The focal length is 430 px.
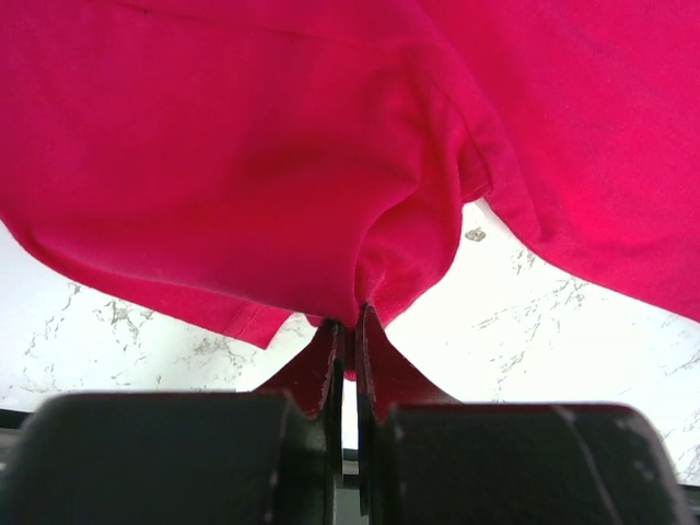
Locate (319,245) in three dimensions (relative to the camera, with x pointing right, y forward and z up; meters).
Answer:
(-0.013, 0.157, 0.007)

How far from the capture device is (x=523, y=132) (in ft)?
0.58

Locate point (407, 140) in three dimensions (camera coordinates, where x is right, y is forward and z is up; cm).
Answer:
(2.0, 16.4, 4.7)

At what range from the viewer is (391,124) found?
6.32 inches

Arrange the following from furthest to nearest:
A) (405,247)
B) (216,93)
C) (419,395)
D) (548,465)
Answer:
(405,247) → (216,93) → (419,395) → (548,465)

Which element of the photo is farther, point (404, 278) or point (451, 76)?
point (404, 278)

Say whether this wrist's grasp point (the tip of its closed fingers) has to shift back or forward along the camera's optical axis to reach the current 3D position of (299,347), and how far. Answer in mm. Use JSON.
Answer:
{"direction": "forward", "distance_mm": 52}

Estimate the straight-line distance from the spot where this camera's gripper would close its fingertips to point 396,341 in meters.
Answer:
0.07

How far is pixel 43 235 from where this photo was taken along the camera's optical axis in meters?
0.14

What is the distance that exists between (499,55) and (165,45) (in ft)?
0.39

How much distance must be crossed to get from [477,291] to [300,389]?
15.5 cm

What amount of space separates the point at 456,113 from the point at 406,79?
0.079 feet

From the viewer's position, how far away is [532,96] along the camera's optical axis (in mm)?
172

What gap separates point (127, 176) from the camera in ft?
0.48

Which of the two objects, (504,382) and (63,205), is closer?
(63,205)

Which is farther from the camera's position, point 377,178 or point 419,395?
point 377,178

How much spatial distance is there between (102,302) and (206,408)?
0.518 feet

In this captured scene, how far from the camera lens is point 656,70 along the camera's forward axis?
18.4 centimetres

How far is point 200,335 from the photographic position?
0.603ft

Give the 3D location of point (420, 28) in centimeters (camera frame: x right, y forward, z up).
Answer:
(2.2, 14.8, 8.2)

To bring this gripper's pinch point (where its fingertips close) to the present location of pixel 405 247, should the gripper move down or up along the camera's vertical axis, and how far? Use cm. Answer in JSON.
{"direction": "up", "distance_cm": 2.5}

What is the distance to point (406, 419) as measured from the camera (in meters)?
0.03

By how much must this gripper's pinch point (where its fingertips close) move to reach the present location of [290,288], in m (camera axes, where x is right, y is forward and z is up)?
(-0.023, 0.010, 0.010)

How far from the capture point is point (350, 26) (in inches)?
5.70

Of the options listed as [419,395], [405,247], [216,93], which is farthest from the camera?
[405,247]

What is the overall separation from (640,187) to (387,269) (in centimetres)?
13.7

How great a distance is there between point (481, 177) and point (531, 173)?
0.03m
